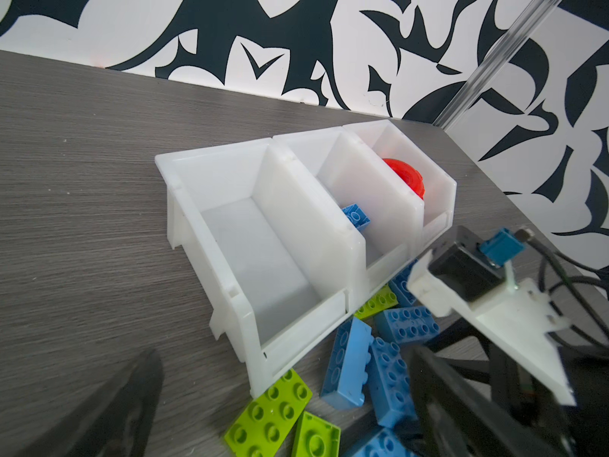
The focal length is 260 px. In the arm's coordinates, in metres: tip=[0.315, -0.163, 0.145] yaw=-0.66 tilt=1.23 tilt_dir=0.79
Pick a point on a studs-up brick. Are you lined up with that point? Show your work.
Studs-up brick: at (256, 433)
Going straight down, the gripper lands at: (221, 418)
Gap right in the image ~ 0.022 m
Gap up in the image ~ -0.008 m
Image right, in the arm's axes = (cos(yaw), sin(yaw)) = (cos(-0.66), sin(-0.66)) = (0.790, -0.613)
Image up, in the arm's axes = (-sin(yaw), cos(yaw)) = (0.613, 0.790)
Move = gap right * image right + gap up * image up = 0.022 * (0.790, -0.613) + (-0.008) * (0.613, 0.790) = (0.012, -0.020) m
Target = tip + move = (0.315, -0.163) + (0.012, -0.020) = (0.327, -0.183) m
Distance to move = sqrt(0.012**2 + (-0.020)**2) = 0.023 m
Lined up (within 0.02 m)? 0.023 >= 0.02, so no
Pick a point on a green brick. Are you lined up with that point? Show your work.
Green brick: at (317, 435)
Going straight down, the gripper lands at: (221, 418)
Gap right in the image ~ 0.070 m
Gap up in the image ~ -0.009 m
Image right, in the arm's axes = (cos(yaw), sin(yaw)) = (cos(-0.66), sin(-0.66)) = (0.790, -0.613)
Image up, in the arm's axes = (-sin(yaw), cos(yaw)) = (0.613, 0.790)
Move = gap right * image right + gap up * image up = 0.070 * (0.790, -0.613) + (-0.009) * (0.613, 0.790) = (0.050, -0.050) m
Target = tip + move = (0.315, -0.163) + (0.050, -0.050) = (0.365, -0.213) m
Distance to move = sqrt(0.050**2 + (-0.050)**2) = 0.071 m
Lined up (within 0.02 m)? 0.071 >= 0.02, so no
